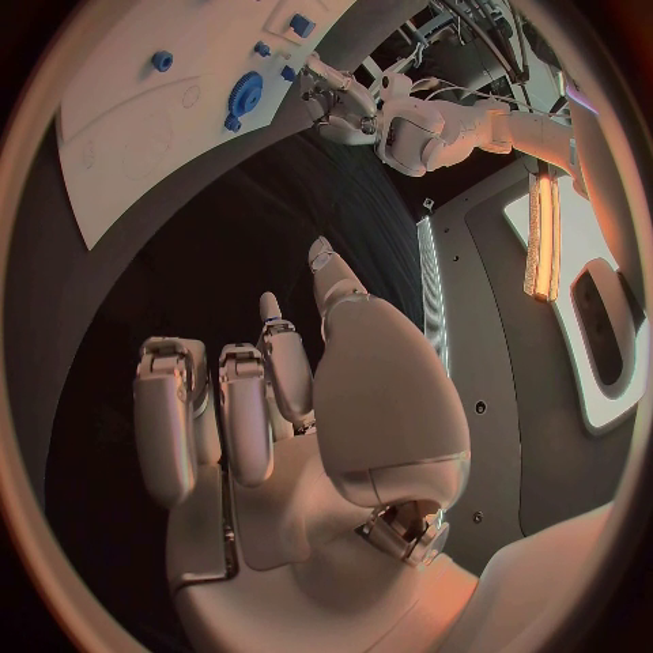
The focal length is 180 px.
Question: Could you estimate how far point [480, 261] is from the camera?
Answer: 1486 millimeters

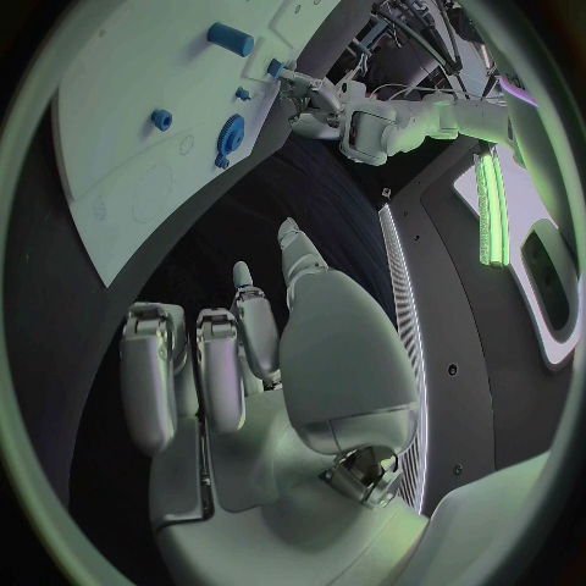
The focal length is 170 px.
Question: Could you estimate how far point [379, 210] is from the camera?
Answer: 2846 millimeters

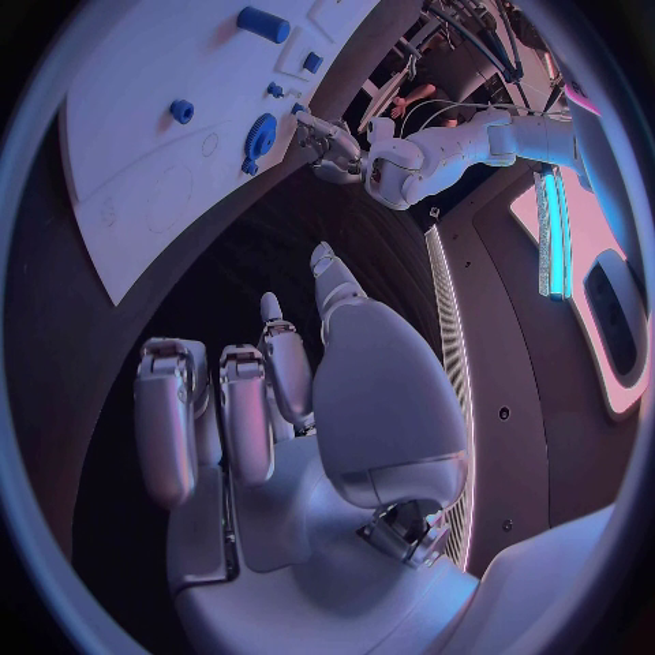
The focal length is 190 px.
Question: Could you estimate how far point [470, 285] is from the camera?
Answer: 1611 millimeters

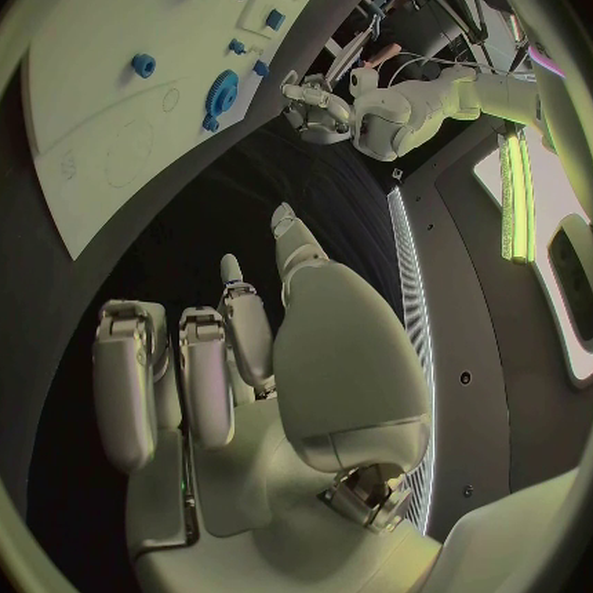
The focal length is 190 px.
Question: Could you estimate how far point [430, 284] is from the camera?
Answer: 1567 millimeters

